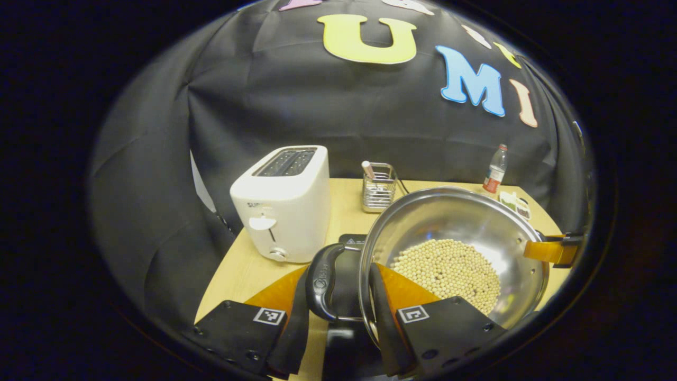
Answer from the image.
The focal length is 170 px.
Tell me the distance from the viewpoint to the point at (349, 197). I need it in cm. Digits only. 49.1
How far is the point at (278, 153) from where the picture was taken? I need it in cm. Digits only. 34.0
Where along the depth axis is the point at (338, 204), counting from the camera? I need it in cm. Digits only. 46.2
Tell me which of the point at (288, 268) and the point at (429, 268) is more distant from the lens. point at (288, 268)
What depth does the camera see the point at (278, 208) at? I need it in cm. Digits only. 20.2
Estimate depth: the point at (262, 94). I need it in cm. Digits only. 39.7
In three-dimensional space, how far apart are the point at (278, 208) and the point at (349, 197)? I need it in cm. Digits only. 31.0
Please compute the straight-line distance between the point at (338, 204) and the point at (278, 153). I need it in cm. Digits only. 22.2
